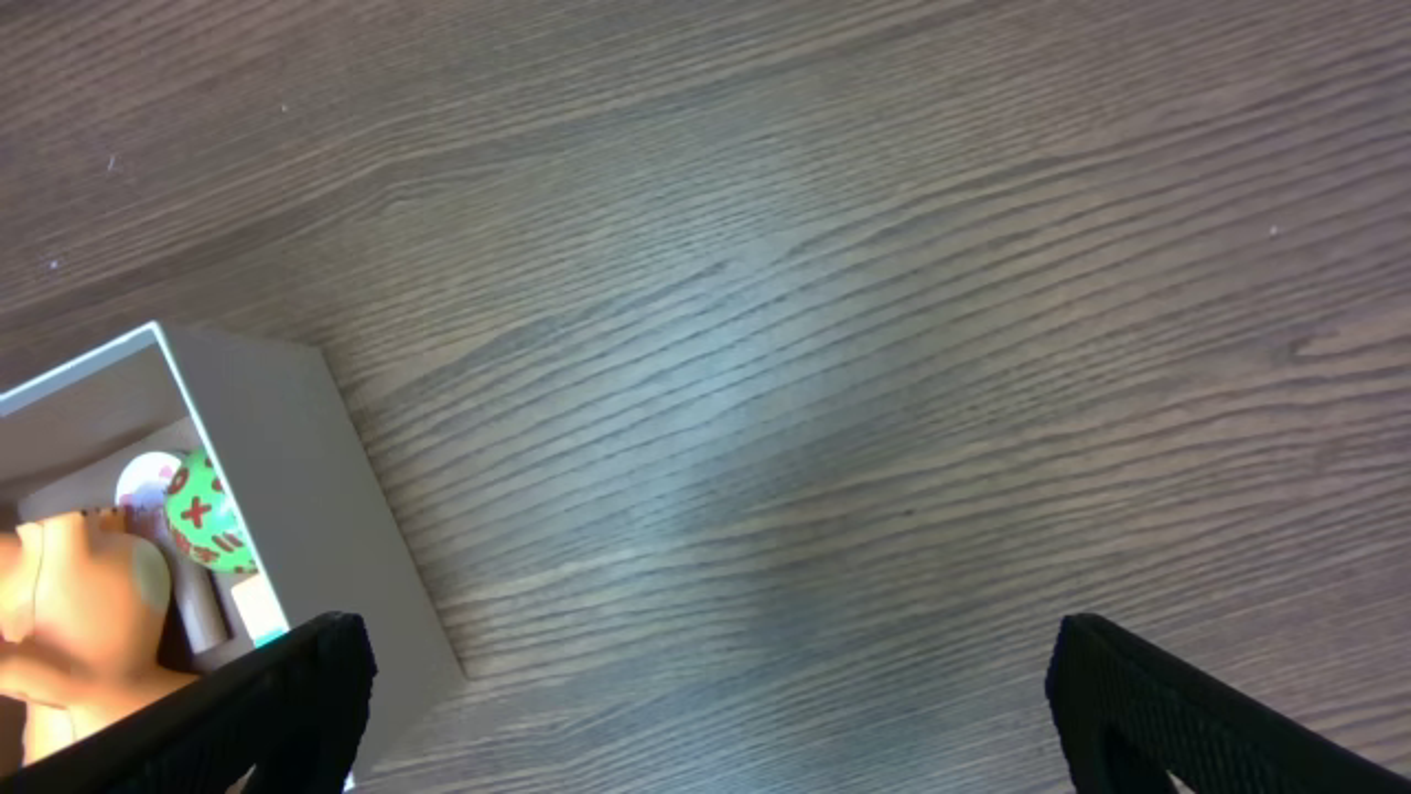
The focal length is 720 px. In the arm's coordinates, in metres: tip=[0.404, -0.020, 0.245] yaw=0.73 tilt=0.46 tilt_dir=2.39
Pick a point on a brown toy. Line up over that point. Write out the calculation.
Brown toy: at (84, 581)
Going straight down, the gripper lands at: (724, 484)
Gap right in the picture ≈ -0.273 m
Gap up in the picture ≈ -0.039 m
Picture right, in the arm's axes = (cos(yaw), sin(yaw)) = (cos(0.73), sin(0.73)) = (0.745, 0.667)
Picture up, in the arm's axes = (-sin(yaw), cos(yaw)) = (-0.667, 0.745)
Move = gap right × picture right + gap up × picture up = -0.273 × (0.745, 0.667) + (-0.039) × (-0.667, 0.745) = (-0.177, -0.211) m
Target = tip + move = (0.404, -0.020) + (-0.177, -0.211) = (0.227, -0.231) m
Length of the move = √((-0.177)² + (-0.211)²) = 0.275 m
Lined up before the move (within 0.02 m)? 0.275 ≥ 0.02, so no
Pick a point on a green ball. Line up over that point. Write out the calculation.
Green ball: at (208, 532)
Going straight down, the gripper lands at: (724, 484)
Gap right in the picture ≈ -0.216 m
Gap up in the picture ≈ -0.016 m
Picture right, in the arm's axes = (cos(yaw), sin(yaw)) = (cos(0.73), sin(0.73)) = (0.745, 0.667)
Picture up, in the arm's axes = (-sin(yaw), cos(yaw)) = (-0.667, 0.745)
Move = gap right × picture right + gap up × picture up = -0.216 × (0.745, 0.667) + (-0.016) × (-0.667, 0.745) = (-0.150, -0.156) m
Target = tip + move = (0.404, -0.020) + (-0.150, -0.156) = (0.254, -0.176) m
Length of the move = √((-0.150)² + (-0.156)²) = 0.216 m
Lined up before the move (within 0.02 m)? 0.216 ≥ 0.02, so no
